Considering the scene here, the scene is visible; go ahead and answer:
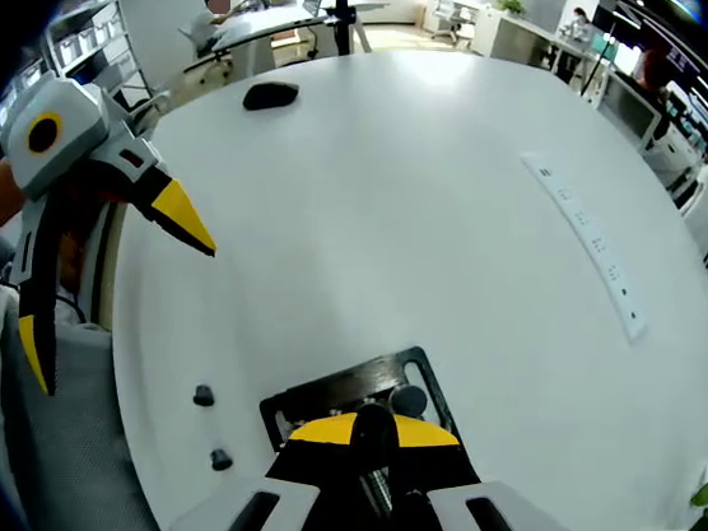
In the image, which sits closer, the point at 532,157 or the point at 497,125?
the point at 532,157

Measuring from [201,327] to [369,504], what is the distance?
201mm

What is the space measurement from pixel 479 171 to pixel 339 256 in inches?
8.16

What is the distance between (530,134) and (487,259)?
29.9 centimetres

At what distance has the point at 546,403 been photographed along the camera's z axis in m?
0.17

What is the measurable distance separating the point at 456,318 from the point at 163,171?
0.24 meters

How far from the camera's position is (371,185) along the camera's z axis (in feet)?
0.93

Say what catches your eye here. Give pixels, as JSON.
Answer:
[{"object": "dark stopper", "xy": [375, 425]}]

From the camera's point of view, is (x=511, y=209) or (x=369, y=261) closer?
(x=369, y=261)

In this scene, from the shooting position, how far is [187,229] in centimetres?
12.3

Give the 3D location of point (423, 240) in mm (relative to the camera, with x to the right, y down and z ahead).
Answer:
(66, -25, 251)

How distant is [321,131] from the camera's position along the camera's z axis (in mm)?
336

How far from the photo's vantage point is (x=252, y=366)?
201 millimetres

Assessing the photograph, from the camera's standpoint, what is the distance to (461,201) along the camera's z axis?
273mm

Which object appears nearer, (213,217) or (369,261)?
(369,261)

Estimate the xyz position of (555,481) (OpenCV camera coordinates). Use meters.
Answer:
(0.185, 0.195, 0.133)

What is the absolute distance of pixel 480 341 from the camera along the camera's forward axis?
0.20 meters

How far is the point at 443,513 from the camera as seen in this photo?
0.138 ft
